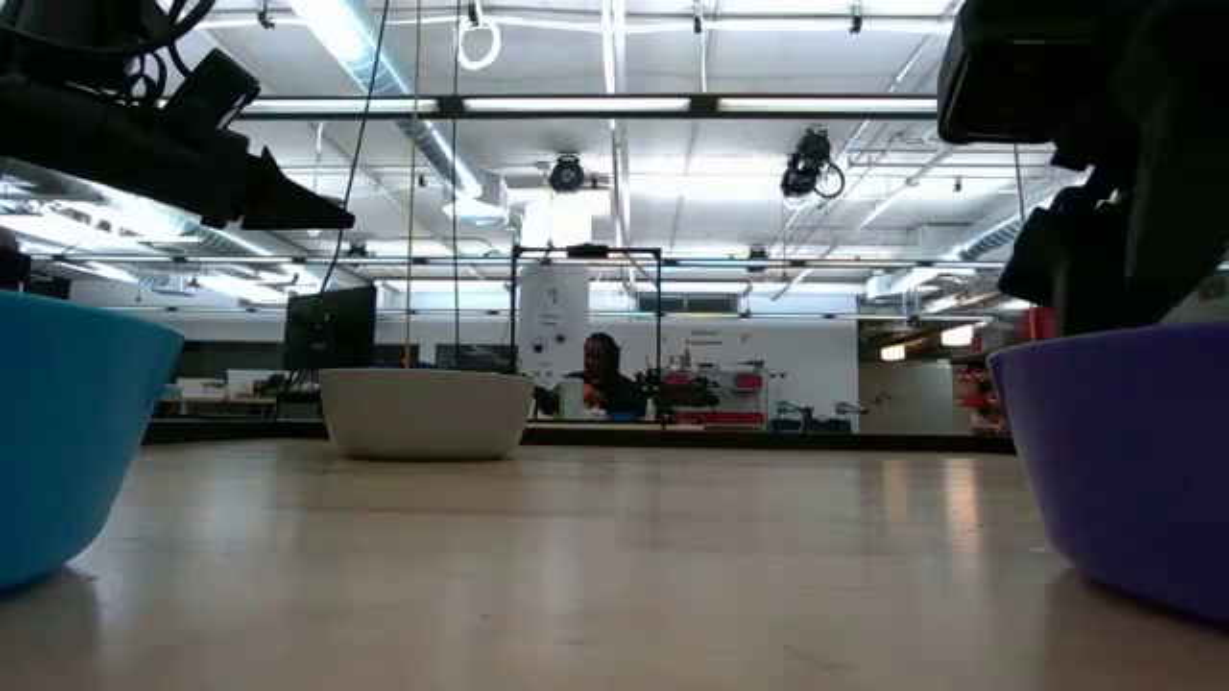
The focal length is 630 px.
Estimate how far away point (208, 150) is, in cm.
37.4
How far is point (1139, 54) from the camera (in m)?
0.18
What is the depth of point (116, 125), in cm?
40.4
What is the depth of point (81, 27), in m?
0.40
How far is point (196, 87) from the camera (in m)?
0.42
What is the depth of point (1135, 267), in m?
0.17
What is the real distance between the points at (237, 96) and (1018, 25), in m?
0.46
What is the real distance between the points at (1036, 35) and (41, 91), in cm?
53.0
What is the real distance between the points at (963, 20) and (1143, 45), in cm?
7.1
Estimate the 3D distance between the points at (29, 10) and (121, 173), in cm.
11.0
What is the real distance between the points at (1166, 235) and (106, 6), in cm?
56.3
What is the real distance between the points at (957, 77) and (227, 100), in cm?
44.6
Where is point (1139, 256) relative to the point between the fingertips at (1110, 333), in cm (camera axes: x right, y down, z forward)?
-0.7, -2.0, -1.8
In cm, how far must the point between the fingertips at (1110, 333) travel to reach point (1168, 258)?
2.8
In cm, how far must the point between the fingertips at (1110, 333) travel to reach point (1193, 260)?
2.9
